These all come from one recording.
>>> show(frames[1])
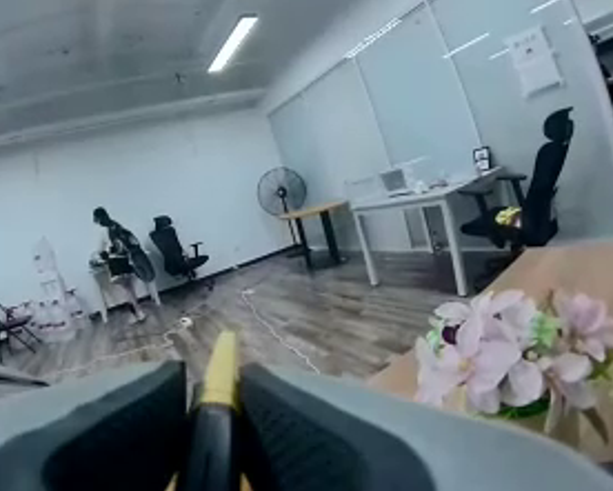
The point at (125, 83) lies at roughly 3.7 m from the camera.
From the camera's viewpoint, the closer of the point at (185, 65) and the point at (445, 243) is the point at (445, 243).
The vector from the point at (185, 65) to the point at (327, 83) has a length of 2.2 m.
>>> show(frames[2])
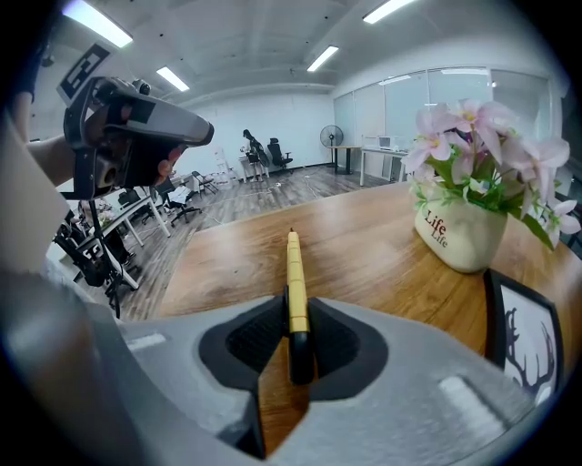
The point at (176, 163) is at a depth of 3.5 m.
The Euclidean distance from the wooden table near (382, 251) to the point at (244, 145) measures 4.7 m.
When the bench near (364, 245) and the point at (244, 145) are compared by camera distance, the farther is the point at (244, 145).
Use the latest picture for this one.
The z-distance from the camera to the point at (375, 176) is 3.3 m.
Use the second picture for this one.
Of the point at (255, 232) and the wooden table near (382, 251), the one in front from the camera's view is the wooden table near (382, 251).
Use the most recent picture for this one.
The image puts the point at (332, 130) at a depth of 4.0 m.
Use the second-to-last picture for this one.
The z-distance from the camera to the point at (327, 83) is 4.2 m.
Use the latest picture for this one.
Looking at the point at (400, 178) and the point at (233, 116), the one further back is the point at (233, 116).
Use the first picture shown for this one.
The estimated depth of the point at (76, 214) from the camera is 4.0 m.
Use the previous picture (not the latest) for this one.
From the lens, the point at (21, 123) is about 3.3 m away.
